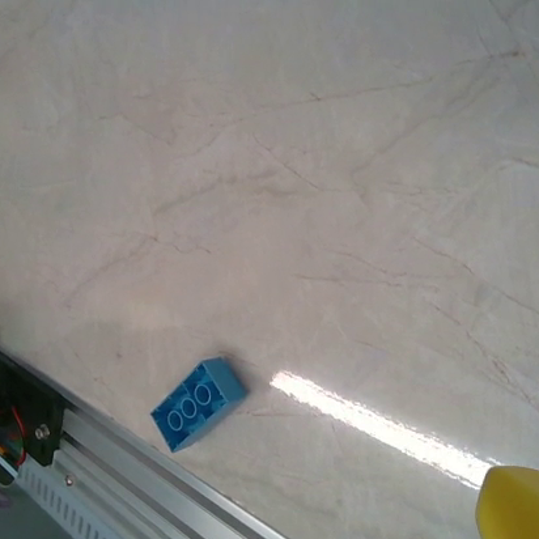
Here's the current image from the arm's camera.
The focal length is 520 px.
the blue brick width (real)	3 cm
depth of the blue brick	33 cm
